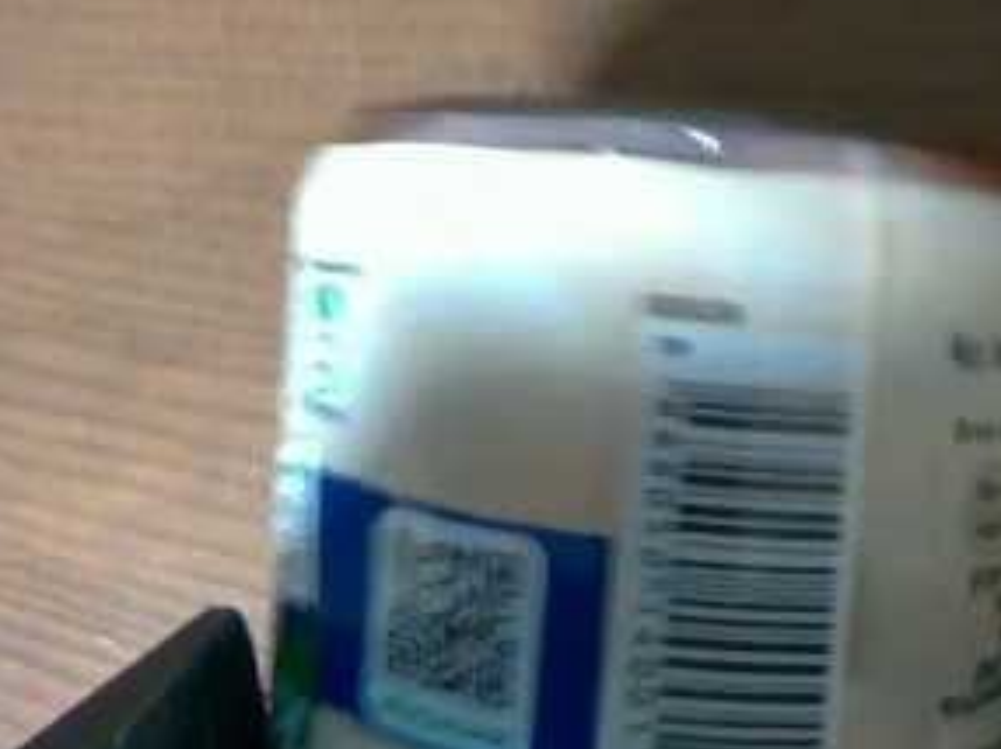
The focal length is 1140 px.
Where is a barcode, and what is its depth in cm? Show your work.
Location: (736, 565)
Edge pixels: (626, 570), (846, 588)
Span in the image = √((846 - 626)² + (588 - 570)²) = 221 px
Physical span ≈ 1.5 cm
Depth = focal length · physical span / span in the image = 1140 · 1.5 / 221 = 7.7 cm
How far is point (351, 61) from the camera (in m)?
0.155
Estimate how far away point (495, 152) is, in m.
0.078
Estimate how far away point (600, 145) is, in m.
0.076
